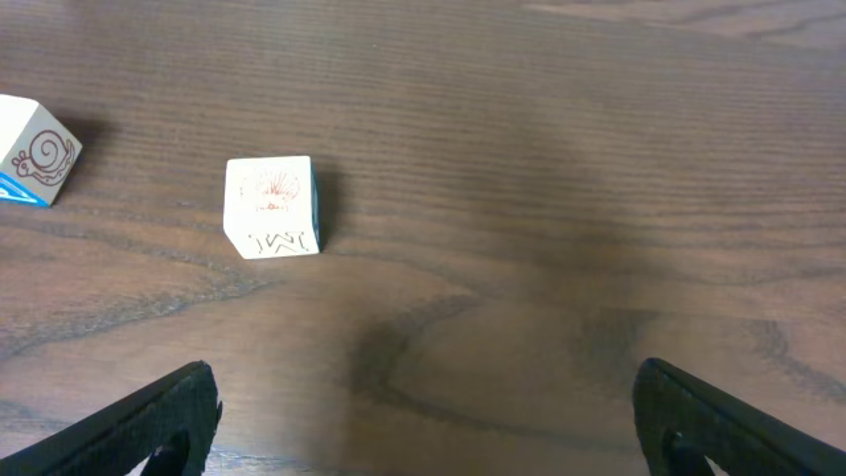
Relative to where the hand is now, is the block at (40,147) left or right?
left
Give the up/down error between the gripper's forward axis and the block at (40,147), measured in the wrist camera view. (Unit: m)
up by 0.04
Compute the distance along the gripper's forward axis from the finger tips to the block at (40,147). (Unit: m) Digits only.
0.09
